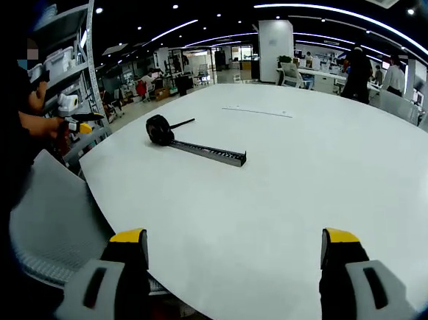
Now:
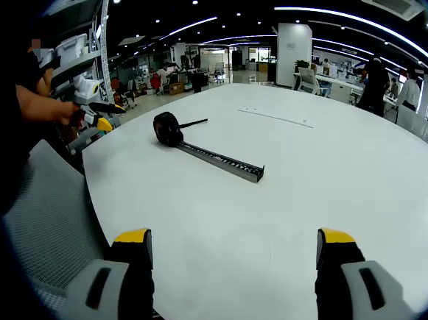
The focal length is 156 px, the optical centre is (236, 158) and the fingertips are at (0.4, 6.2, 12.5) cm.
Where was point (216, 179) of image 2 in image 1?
[207, 171]
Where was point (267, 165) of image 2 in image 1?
[250, 152]
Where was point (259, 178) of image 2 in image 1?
[243, 163]
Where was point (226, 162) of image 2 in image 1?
[213, 153]
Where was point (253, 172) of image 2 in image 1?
[236, 158]
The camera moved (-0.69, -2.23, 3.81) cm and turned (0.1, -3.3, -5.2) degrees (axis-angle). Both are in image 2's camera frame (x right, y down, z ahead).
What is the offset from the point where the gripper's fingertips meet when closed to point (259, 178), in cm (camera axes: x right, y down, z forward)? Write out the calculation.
Match in image 1: (243, 163)
Lens distortion: too large to triangulate
Depth ≈ 28.6 cm
Right of the camera ≈ 4.3 cm
Down from the camera ≈ 3.8 cm
From the fingertips = (right, down, depth) − fingertips = (4.3, 3.8, 28.6) − (0.4, 6.2, 12.5) = (3.9, -2.4, 16.1) cm
Would the fingertips close on that exact spot? no
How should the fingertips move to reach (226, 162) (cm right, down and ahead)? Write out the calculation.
Match in image 1: (213, 153)
Lens distortion: small
Corrected for the turn = (213, 153) rotated by (-0.1, 3.3, 5.2) degrees = (223, 152)
Disparity in y = 152 − 162 = -10 px
Pixels from centre = 152 − 158 = -6 px
Depth = (focal length × move down − pixels from centre × move ahead) ÷ disparity = (156 × (-2.23) − (-6) × 3.81) ÷ (-10) = (-347.88 − (-22.86)) ÷ (-10) = -325.02 ÷ (-10) = 32.5 cm
Right of the camera ≈ -2.0 cm
Down from the camera ≈ 1.0 cm
From the fingertips = (right, down, depth) − fingertips = (-2.0, 1.0, 32.5) − (0.4, 6.2, 12.5) = (-2.4, -5.2, 20.0) cm
Would the fingertips close on that exact spot? no
